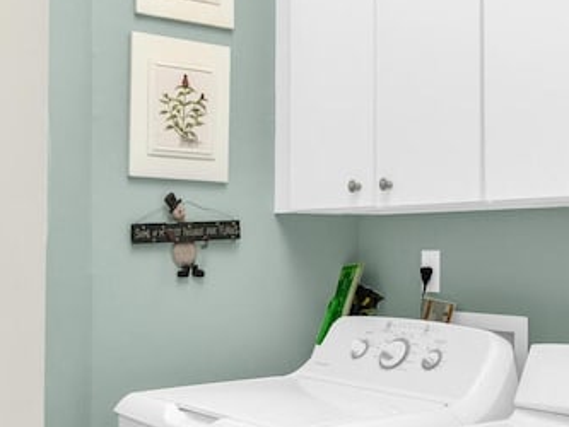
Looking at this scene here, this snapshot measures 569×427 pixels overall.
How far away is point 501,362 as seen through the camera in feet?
6.44

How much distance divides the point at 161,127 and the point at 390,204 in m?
0.67

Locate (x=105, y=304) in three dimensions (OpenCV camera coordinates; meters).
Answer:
(-0.46, 0.24, 2.30)

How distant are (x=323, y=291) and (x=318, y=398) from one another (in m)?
0.63

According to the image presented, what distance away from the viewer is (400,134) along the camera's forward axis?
83.3 inches

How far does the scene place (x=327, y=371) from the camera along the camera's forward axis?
7.65 ft

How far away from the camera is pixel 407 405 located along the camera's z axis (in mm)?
1949

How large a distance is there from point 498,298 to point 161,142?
99cm

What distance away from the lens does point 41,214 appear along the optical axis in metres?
0.73

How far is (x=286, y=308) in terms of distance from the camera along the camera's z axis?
8.53 ft

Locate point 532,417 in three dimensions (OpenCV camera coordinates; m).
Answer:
(0.53, 0.44, 1.83)

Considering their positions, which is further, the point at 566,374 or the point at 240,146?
the point at 240,146

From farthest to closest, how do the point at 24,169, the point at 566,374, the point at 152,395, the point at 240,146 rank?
the point at 240,146 > the point at 152,395 > the point at 566,374 > the point at 24,169

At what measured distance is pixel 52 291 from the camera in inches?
87.4

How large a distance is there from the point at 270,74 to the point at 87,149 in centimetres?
60

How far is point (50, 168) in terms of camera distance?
7.12 feet

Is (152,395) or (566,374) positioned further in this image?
(152,395)

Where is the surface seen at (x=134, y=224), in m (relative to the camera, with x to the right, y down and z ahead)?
(-0.39, 0.03, 2.34)

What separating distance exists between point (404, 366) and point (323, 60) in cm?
85

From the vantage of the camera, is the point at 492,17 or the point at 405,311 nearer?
the point at 492,17

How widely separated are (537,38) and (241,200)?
1.02 metres

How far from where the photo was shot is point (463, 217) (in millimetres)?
2360

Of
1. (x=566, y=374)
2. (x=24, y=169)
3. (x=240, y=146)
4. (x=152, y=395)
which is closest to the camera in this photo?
(x=24, y=169)
